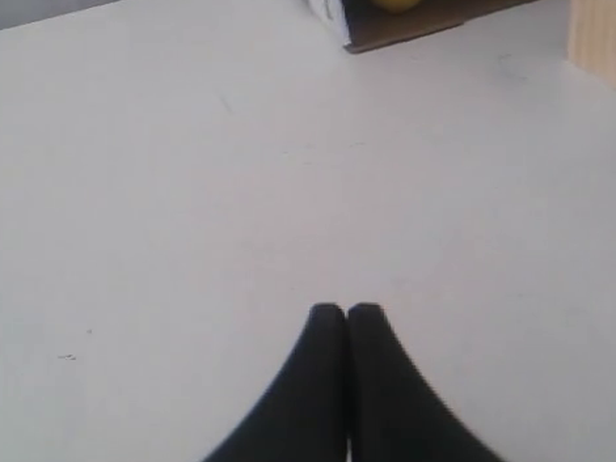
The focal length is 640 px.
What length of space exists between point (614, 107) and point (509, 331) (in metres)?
0.199

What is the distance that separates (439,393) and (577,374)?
0.058 meters

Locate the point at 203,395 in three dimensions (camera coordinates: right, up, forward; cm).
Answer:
(-4.6, -7.2, 29.6)

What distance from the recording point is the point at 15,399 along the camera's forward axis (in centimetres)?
31.1

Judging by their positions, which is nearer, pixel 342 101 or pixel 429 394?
pixel 429 394

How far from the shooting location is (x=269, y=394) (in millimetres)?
85

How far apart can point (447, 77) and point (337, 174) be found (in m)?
0.132

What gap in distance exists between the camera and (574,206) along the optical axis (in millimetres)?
346

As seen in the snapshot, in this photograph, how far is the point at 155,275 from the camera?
0.357m

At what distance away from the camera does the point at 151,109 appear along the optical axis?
0.492 metres

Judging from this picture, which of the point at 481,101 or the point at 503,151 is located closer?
the point at 503,151

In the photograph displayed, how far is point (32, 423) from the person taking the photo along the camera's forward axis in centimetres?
30.0

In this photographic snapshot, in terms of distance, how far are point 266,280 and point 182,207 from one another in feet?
0.288

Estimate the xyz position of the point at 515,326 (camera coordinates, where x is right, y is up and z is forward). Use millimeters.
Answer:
(95, -43, 295)

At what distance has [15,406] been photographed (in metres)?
0.308

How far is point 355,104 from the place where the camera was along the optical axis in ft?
1.495

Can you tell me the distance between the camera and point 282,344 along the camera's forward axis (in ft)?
1.014

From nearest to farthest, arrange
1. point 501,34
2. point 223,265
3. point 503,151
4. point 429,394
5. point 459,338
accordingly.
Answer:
point 429,394 < point 459,338 < point 223,265 < point 503,151 < point 501,34

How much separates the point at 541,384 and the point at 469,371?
0.030 meters

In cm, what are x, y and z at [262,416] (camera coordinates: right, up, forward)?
(-0.5, -2.3, 8.2)

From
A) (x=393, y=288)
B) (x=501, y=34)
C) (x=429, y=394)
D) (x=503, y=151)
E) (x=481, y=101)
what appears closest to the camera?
(x=429, y=394)

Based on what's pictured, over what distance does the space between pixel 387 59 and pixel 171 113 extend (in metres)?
0.172

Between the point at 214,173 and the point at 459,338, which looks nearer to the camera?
the point at 459,338
